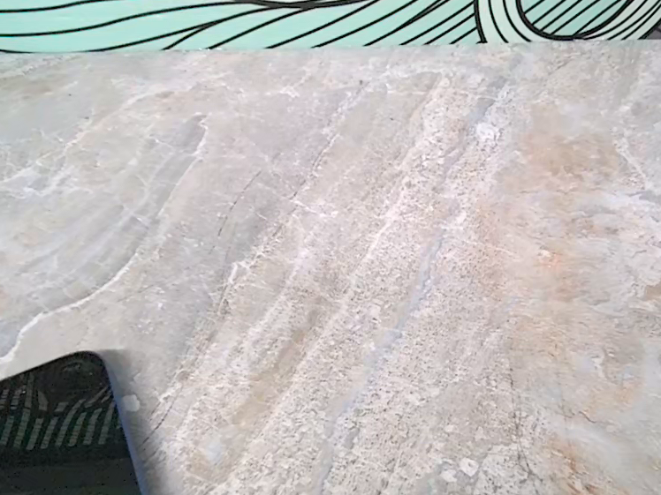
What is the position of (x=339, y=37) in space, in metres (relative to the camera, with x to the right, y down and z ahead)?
(0.010, -0.132, 0.440)

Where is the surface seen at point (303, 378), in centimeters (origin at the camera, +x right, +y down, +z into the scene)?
(-0.9, 4.6, 22.0)

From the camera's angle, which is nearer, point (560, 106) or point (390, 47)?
point (560, 106)

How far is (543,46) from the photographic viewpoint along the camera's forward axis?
38.9 centimetres

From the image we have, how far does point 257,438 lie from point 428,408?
61mm

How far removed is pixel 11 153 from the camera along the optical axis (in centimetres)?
33.7

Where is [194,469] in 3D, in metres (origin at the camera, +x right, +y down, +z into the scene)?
(-0.044, 0.071, 0.197)

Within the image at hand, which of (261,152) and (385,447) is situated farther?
(261,152)

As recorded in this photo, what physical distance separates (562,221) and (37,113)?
289mm

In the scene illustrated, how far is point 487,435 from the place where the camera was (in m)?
0.196

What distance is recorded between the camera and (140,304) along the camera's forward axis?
253 mm

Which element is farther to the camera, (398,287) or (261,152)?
(261,152)

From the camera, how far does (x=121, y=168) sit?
1.055 ft

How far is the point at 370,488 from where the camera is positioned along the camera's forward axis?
18.6 cm

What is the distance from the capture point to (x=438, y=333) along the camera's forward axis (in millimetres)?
230

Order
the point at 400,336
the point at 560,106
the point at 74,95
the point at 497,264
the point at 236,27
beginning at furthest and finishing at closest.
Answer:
the point at 236,27, the point at 74,95, the point at 560,106, the point at 497,264, the point at 400,336

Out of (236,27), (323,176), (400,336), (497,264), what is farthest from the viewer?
(236,27)

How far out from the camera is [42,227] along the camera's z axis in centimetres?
29.3

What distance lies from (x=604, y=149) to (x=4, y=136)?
31.7cm

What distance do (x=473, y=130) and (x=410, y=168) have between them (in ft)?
0.155

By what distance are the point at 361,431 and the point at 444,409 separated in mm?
31

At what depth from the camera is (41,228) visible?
11.47 inches

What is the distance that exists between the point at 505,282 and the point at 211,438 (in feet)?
0.434
